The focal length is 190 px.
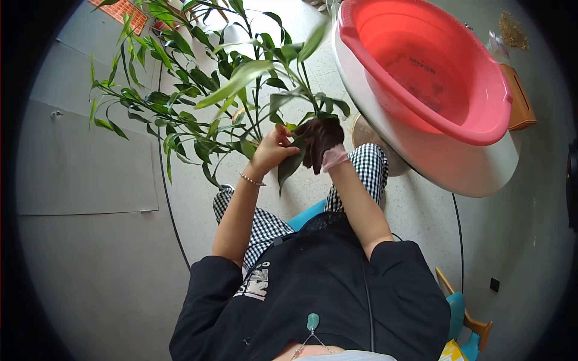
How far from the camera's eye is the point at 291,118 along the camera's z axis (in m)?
1.153

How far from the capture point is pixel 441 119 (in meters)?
0.160

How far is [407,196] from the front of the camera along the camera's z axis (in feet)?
3.278

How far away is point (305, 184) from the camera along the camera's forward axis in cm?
109.0

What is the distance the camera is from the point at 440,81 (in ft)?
0.879

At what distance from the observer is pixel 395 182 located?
3.323 feet

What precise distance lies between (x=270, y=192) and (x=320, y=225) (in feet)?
2.211

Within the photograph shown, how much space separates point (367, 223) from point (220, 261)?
0.312 meters

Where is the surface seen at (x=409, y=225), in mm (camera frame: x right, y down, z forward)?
(682, 248, 982)

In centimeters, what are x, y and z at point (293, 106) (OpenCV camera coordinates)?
(-4.1, -52.1, 113.8)

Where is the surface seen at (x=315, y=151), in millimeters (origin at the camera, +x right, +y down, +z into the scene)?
(37, -81, 439)

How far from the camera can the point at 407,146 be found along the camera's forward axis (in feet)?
0.994

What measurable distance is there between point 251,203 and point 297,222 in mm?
324

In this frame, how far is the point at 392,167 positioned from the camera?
39.54 inches

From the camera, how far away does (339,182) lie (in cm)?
40.8

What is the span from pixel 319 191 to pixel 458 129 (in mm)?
929
